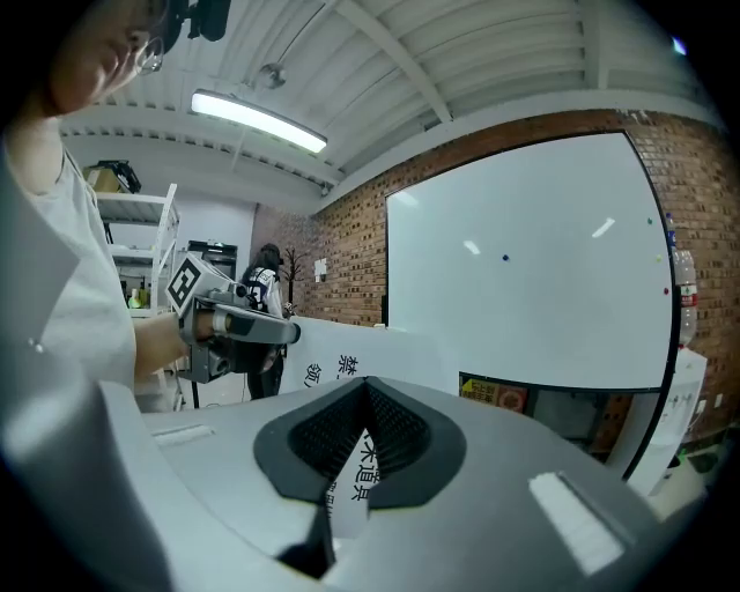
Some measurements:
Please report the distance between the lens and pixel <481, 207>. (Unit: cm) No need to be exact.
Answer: 58
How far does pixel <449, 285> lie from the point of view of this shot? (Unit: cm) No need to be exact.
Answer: 67
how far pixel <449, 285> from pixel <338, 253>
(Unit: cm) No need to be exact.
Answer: 158
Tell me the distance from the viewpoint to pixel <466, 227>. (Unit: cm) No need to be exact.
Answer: 62
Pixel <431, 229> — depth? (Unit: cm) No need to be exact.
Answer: 73
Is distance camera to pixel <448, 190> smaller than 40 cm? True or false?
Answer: false
